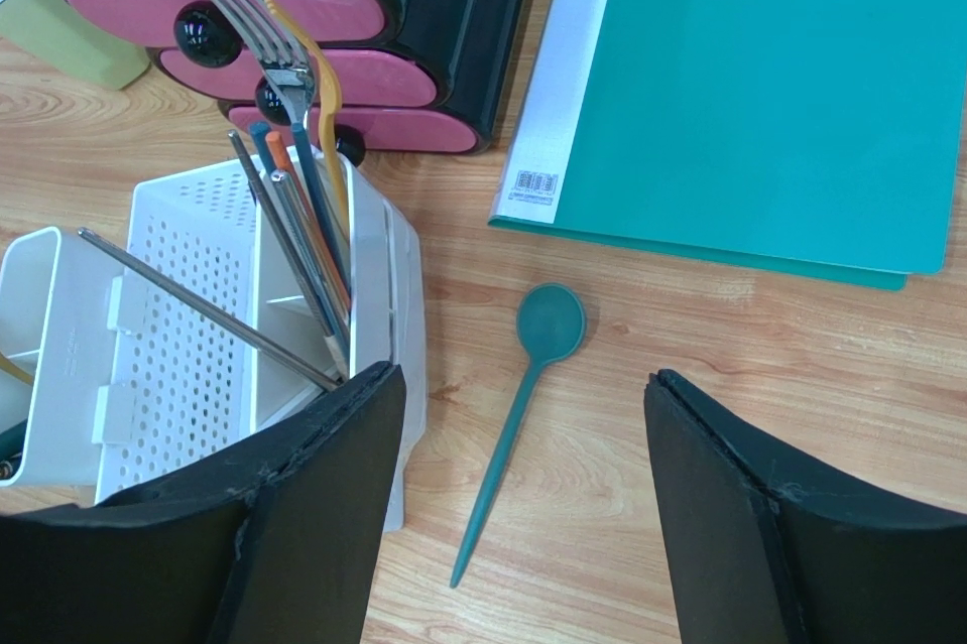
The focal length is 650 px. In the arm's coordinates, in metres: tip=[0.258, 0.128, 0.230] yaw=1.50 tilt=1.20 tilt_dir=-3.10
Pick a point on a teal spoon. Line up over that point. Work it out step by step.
Teal spoon: at (553, 314)
Going straight down, the gripper lands at: (642, 448)
Error right in the image ≈ -0.044 m
Error up in the image ≈ 0.074 m
Image right, in the arm's axes = (cos(yaw), sin(yaw)) = (cos(1.50), sin(1.50)) = (0.071, 0.997)
Image up, in the arm's axes = (-sin(yaw), cos(yaw)) = (-0.997, 0.071)
Move = error right · image right + error up · image up = -0.044 · (0.071, 0.997) + 0.074 · (-0.997, 0.071) = (-0.077, -0.039) m
Goal = tip + move = (0.258, 0.128) + (-0.077, -0.039) = (0.181, 0.089) m
Distance to move = √((-0.077)² + (-0.039)²) = 0.086 m
Lined up before moving (within 0.02 m)? 0.086 ≥ 0.02, so no
